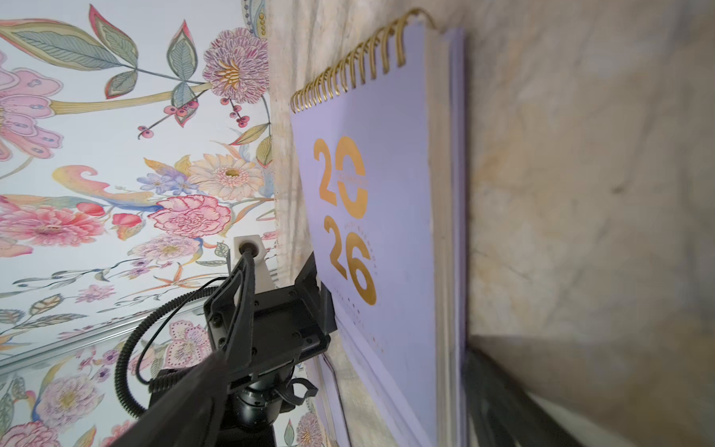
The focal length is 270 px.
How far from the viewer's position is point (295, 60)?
0.668 feet

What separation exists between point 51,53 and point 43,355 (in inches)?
35.16

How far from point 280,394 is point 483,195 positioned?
268 mm

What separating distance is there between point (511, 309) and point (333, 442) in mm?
508

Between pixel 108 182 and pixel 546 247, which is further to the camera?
pixel 108 182

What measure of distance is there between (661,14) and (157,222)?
0.601 m

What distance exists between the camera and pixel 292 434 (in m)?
0.779

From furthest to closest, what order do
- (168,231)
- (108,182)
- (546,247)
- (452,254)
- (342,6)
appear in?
(168,231), (108,182), (342,6), (452,254), (546,247)

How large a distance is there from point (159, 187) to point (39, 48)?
0.693 ft

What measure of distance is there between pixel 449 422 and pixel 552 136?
0.099m

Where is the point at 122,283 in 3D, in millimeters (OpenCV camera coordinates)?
(-548, 129, 602)

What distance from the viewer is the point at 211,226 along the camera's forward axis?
0.552m

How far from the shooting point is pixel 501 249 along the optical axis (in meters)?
0.077

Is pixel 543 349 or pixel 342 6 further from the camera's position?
pixel 342 6

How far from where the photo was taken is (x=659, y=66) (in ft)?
0.141

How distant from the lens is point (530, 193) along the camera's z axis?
66mm

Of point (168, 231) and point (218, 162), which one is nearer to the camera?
point (218, 162)

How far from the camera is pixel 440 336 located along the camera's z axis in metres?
0.095

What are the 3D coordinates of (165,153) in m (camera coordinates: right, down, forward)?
(-0.270, -0.092, 0.363)

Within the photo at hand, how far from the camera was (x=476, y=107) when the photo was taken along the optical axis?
7.3 centimetres

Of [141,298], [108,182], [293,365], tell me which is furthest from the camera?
[141,298]

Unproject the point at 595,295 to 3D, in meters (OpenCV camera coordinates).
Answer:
(0.050, 0.014, 0.059)

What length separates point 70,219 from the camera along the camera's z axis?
0.394 metres
